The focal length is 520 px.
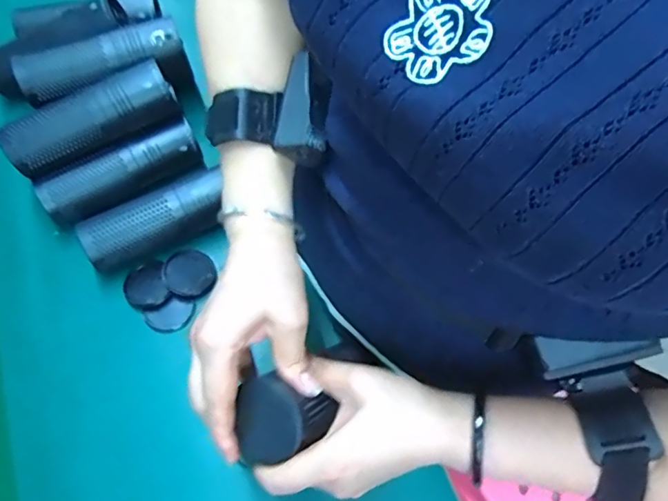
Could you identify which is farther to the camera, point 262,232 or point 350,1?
point 262,232

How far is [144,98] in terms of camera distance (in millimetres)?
514

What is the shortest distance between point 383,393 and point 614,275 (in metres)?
0.184

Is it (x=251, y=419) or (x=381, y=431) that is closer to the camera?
(x=381, y=431)

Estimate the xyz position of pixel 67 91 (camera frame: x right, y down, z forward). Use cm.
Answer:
(-26.5, -15.8, 52.1)

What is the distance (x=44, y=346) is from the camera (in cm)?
50.7

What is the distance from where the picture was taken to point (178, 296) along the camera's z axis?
0.512 m

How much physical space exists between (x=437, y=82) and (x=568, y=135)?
0.050 m

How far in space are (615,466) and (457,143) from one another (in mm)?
207

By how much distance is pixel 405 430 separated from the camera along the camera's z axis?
1.030 feet

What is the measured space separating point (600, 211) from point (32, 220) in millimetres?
563

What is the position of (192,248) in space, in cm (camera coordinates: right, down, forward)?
(-14.3, -0.2, 52.7)

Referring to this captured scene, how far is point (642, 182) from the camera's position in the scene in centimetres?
14.5

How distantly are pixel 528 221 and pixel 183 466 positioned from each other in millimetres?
426

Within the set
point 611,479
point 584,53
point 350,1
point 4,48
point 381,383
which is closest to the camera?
point 584,53

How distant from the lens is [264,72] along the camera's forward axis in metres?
0.342

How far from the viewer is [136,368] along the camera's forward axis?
0.512m

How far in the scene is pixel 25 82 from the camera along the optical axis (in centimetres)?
52.1

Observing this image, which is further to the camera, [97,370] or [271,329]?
[97,370]

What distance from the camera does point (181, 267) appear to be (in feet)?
1.709

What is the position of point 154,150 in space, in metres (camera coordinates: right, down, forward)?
(-0.187, -0.104, 0.542)

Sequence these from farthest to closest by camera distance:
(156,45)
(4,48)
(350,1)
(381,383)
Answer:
(4,48) → (156,45) → (381,383) → (350,1)

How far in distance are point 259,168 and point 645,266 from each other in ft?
0.779
